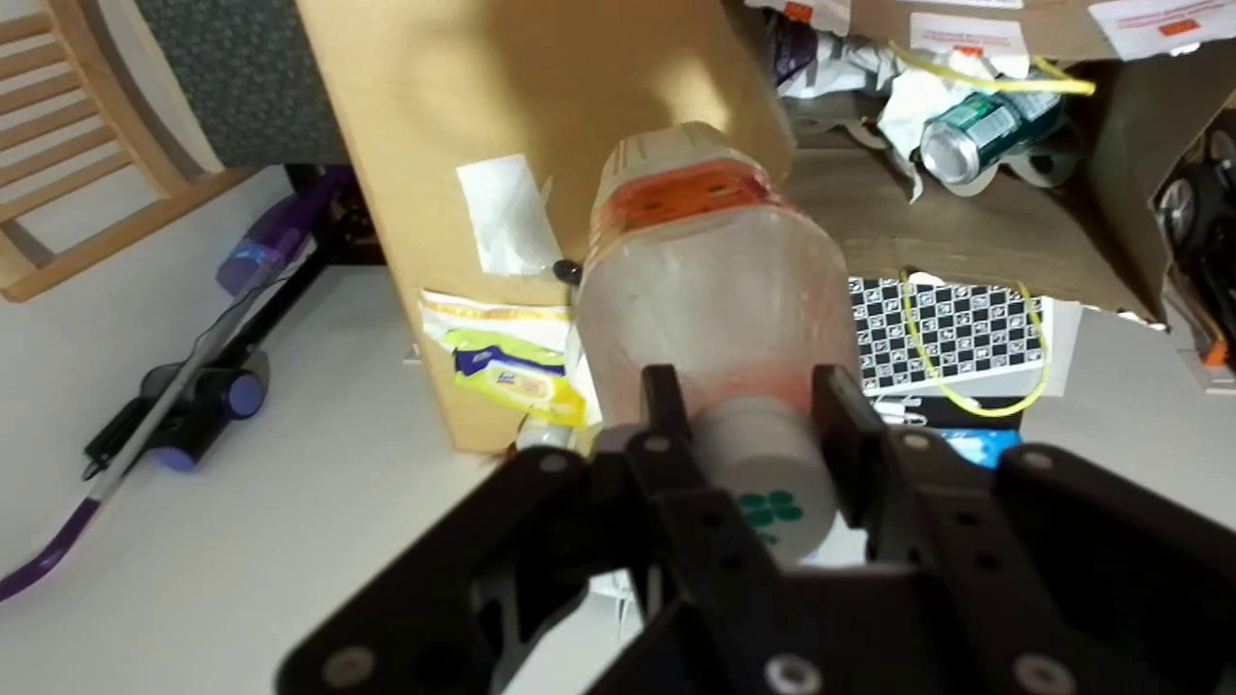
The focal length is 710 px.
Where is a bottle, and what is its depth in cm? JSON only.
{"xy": [715, 288], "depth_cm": 18.1}
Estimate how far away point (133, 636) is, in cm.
102.0
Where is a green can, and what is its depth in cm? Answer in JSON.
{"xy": [997, 122], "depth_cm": 54.6}
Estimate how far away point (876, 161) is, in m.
0.637
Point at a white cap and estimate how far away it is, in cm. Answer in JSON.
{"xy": [757, 437], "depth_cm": 14.8}
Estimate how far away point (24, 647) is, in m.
1.014
